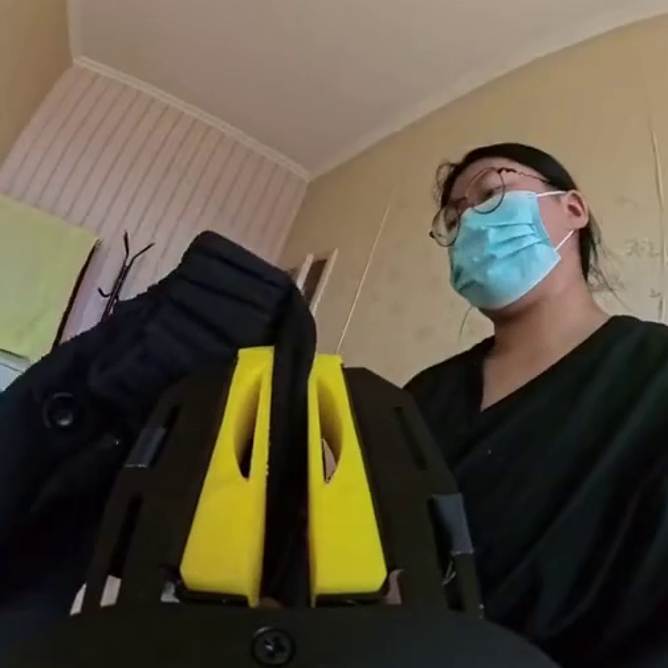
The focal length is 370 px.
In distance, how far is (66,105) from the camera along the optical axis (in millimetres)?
2578

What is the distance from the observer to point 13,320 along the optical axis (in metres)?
2.084

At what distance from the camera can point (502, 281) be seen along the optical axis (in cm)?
42.0

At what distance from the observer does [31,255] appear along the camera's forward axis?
2170mm

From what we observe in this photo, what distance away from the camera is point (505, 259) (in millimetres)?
416

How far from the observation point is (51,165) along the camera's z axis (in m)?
2.530

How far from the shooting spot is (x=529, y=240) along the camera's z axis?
0.408m

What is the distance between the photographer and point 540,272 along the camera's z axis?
1.330 feet

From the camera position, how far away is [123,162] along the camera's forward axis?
293.1 centimetres
